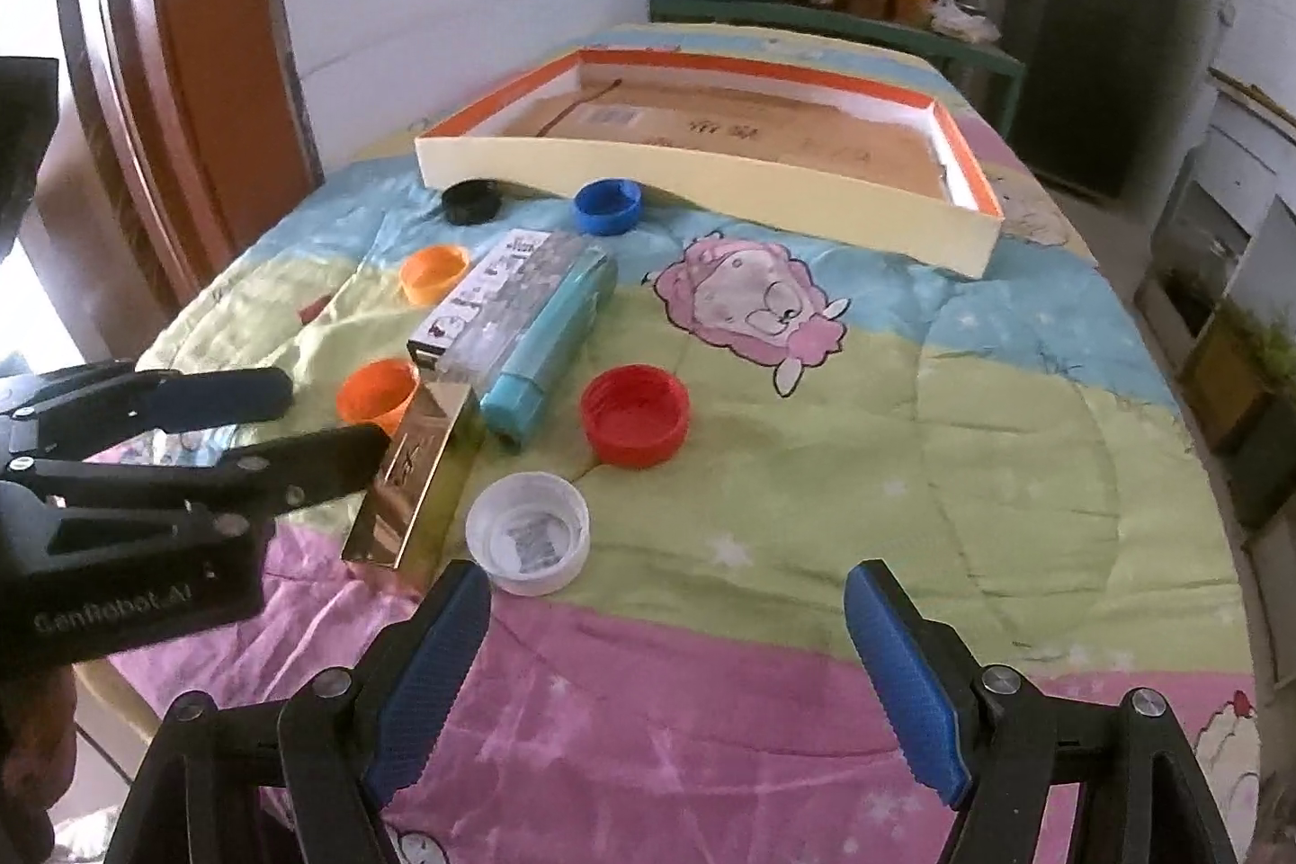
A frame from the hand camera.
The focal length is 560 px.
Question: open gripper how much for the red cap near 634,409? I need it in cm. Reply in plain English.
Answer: Edge to edge, the red cap near 634,409 spans 3.1 cm.

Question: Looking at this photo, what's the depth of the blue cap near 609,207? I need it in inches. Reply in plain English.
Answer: Looking through the camera, the blue cap near 609,207 is about 9.8 in away.

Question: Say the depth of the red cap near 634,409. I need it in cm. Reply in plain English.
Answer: In this image, the depth of the red cap near 634,409 is roughly 16.5 cm.

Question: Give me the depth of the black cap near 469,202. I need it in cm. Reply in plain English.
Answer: Relative to the camera, the black cap near 469,202 sits at a depth of 24.6 cm.

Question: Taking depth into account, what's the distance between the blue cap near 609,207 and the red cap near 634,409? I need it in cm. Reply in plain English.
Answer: The Euclidean distance from the blue cap near 609,207 to the red cap near 634,409 measures 13.1 cm.

